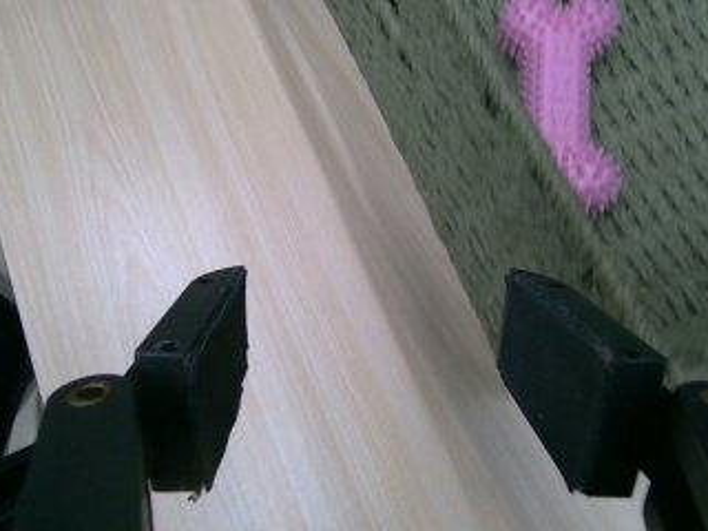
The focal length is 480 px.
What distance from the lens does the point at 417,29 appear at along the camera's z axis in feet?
0.57

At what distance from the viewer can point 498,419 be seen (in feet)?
0.76

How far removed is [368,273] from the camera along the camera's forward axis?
0.25 meters

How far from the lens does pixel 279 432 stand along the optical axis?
0.23 m

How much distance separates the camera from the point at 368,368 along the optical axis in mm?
239

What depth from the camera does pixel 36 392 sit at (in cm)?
34.5

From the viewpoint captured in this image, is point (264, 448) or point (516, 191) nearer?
point (516, 191)

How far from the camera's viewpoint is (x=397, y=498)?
224 mm

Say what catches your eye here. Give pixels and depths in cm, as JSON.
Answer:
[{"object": "toy", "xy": [567, 89], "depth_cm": 23.2}]

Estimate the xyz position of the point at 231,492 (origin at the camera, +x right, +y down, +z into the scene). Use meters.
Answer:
(-0.059, 0.109, 0.228)

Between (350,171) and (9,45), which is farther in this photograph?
(9,45)

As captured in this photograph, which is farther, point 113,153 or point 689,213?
point 113,153

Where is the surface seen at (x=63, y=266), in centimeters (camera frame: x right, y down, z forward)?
(-16.4, 0.1, 26.0)

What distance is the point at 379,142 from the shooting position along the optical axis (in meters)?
0.27

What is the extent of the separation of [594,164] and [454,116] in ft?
0.29

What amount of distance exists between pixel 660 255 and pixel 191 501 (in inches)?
10.10

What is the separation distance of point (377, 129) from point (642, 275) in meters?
0.15

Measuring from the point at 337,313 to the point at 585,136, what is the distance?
0.14m
